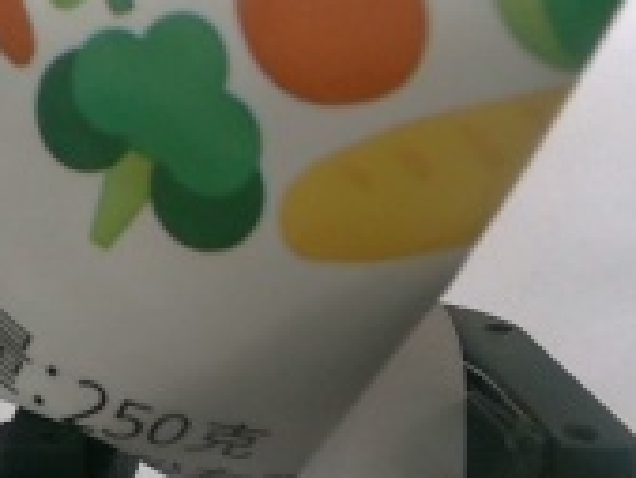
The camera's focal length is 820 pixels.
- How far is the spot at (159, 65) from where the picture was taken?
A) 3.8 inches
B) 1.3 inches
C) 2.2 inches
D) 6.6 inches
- C
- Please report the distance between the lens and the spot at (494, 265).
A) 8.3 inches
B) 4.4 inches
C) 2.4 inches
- A
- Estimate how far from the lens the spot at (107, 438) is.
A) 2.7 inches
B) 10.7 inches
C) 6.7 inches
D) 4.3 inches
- A
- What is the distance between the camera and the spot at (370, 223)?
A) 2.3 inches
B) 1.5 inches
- A
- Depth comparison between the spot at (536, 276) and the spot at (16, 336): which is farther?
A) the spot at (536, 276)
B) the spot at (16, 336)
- A
